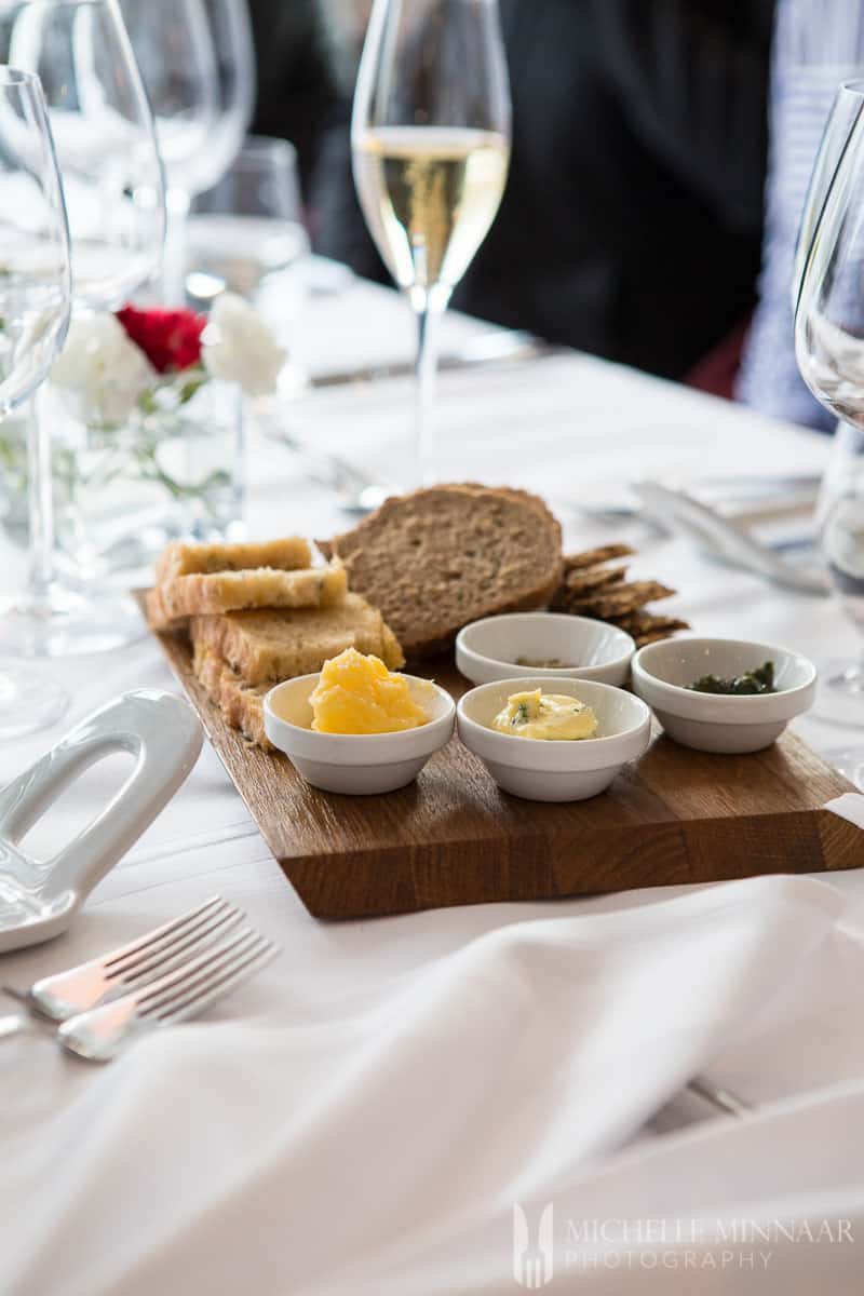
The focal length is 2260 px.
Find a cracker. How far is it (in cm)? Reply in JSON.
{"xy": [619, 598], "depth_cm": 100.4}
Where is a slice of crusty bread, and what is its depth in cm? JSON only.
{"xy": [450, 558], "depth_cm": 104.2}
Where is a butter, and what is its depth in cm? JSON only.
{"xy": [363, 698], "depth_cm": 84.4}
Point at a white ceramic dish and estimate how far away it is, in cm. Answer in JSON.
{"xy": [356, 747], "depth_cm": 83.0}
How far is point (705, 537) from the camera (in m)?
1.167
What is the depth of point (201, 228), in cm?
146.4
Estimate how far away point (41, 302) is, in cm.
90.7
